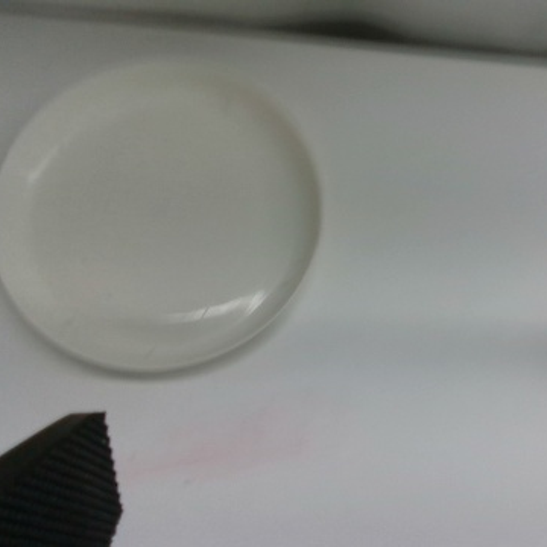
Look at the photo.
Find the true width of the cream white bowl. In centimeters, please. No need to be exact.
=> 19 centimeters.
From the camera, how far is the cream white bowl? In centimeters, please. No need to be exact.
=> 42 centimeters.
